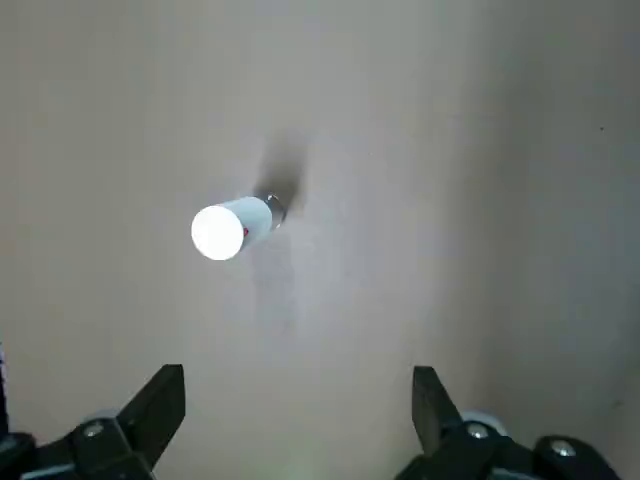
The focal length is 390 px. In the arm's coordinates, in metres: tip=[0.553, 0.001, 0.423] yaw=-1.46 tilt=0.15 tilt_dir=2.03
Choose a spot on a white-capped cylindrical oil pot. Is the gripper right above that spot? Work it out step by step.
White-capped cylindrical oil pot: pixel (225, 227)
Spot straight below the gripper: (360, 229)
Gap right in the image ≈ -0.134 m
Gap up in the image ≈ 0.025 m
Image right, in the arm's axes = (cos(yaw), sin(yaw)) = (cos(-1.46), sin(-1.46)) = (0.111, -0.994)
Image up, in the arm's axes = (-sin(yaw), cos(yaw)) = (0.994, 0.111)
Move = gap right × image right + gap up × image up = -0.134 × (0.111, -0.994) + 0.025 × (0.994, 0.111) = (0.010, 0.136) m
Target = tip + move = (0.553, 0.001) + (0.010, 0.136) = (0.563, 0.137) m
Length of the move = √(0.010² + 0.136²) = 0.136 m
Lined up (within 0.02 m)? 0.136 ≥ 0.02, so no
